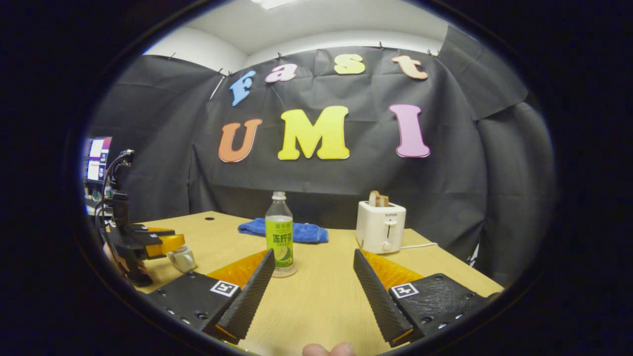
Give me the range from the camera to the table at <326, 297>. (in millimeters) 230
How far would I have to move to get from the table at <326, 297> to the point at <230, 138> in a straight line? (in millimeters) 1082
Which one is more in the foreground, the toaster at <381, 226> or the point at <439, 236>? toaster at <381, 226>
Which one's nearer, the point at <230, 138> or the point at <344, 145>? point at <344, 145>
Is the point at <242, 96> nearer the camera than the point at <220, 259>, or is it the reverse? point at <220, 259>
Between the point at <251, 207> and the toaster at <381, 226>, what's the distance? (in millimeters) 667
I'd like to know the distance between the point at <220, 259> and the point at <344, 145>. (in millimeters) 694
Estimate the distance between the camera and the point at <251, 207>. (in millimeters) 801
